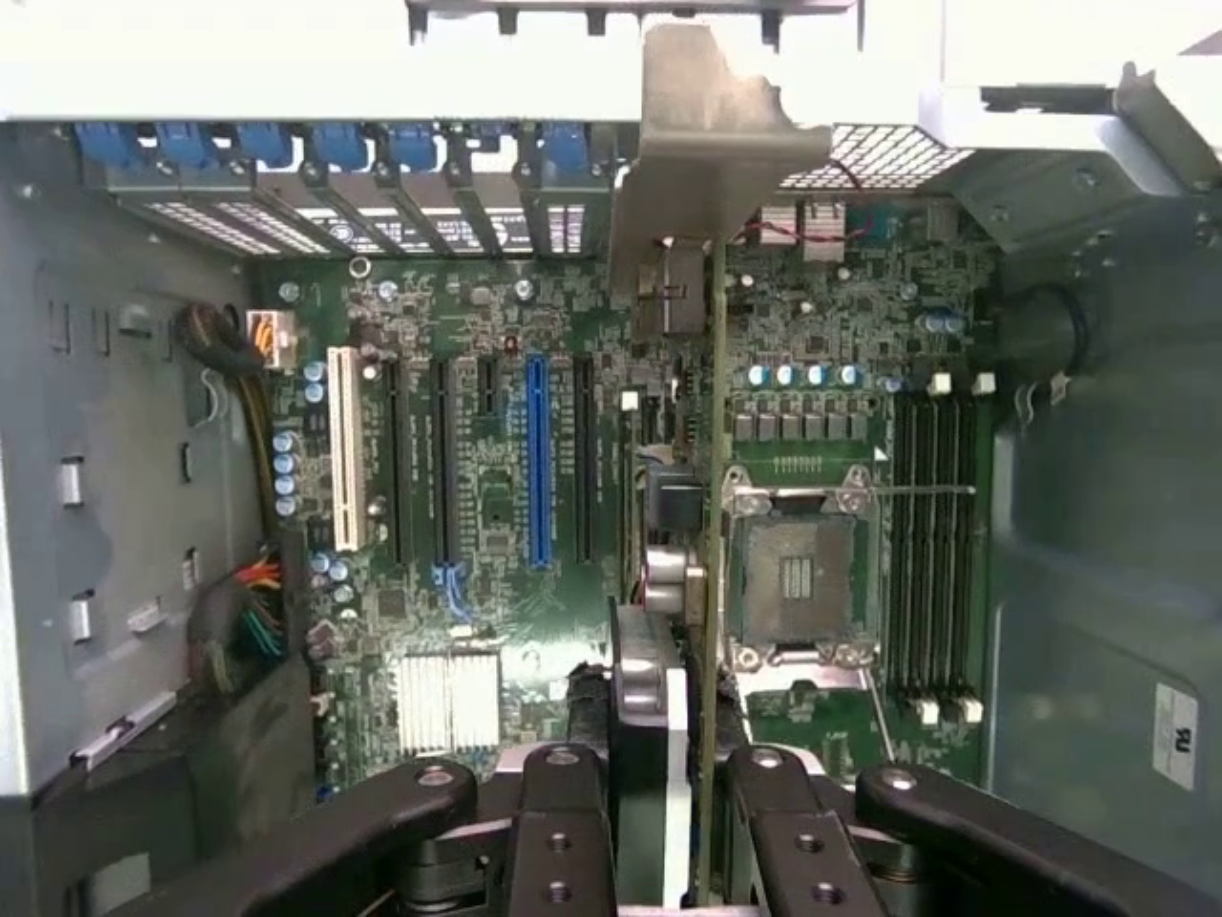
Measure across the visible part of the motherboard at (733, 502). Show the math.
True span ≈ 31.5 cm
Opposite edges: (277, 511), (984, 498)
Span in pixels = √((984 − 277)² + (511 − 498)²) = 707 px
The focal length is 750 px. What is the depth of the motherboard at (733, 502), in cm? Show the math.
Distance from the camera = focal length × true span ÷ span in pixels = 750 × 31.5 ÷ 707 = 33.4 cm
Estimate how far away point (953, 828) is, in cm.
9.0
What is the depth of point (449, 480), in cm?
32.7
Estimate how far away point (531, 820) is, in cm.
8.8
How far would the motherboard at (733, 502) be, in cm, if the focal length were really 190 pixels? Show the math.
Distance from the camera = focal length × true span ÷ span in pixels = 190 × 31.5 ÷ 707 = 8.5 cm
